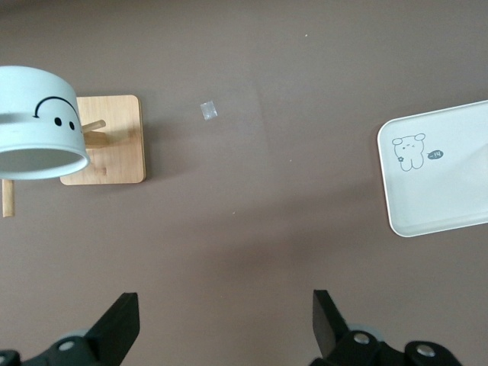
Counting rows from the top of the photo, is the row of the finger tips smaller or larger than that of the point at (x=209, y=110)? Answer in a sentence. The row number is larger for the finger tips.
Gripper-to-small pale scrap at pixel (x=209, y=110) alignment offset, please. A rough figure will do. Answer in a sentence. The gripper is lined up with the small pale scrap at pixel (x=209, y=110) once it moves 2 in to the left and 7 in up.
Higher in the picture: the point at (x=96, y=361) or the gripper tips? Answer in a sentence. In the picture, the gripper tips appear higher than the point at (x=96, y=361).
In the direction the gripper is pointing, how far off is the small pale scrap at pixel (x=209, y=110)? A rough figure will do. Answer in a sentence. In the pointing direction, the distance still to close between the jaws and the small pale scrap at pixel (x=209, y=110) is 15 in.
